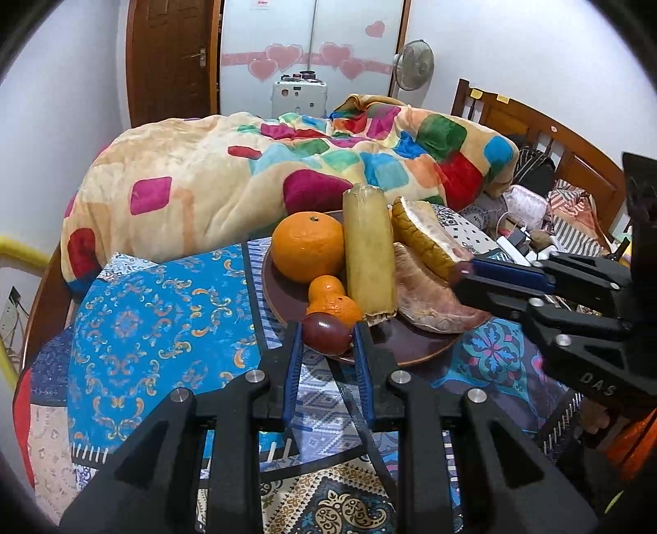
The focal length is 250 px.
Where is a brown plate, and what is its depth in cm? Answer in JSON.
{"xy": [411, 345], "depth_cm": 17.3}
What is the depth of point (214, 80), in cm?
129.5
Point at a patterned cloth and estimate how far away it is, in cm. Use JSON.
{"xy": [176, 188], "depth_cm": 39.0}
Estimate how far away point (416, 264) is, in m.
0.187
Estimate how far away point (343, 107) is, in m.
0.997
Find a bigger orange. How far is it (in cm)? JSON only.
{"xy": [306, 249], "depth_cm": 18.8}
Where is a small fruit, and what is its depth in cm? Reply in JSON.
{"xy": [341, 307], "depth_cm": 15.0}
